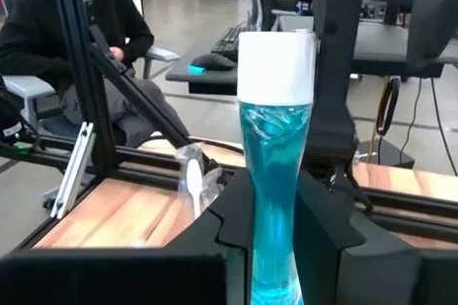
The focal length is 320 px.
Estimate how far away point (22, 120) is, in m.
0.628
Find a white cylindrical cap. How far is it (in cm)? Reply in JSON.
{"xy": [276, 67], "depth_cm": 8.5}
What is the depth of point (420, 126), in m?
2.606
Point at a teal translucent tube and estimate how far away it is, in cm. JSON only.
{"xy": [272, 195], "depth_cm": 9.0}
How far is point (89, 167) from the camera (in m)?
0.559
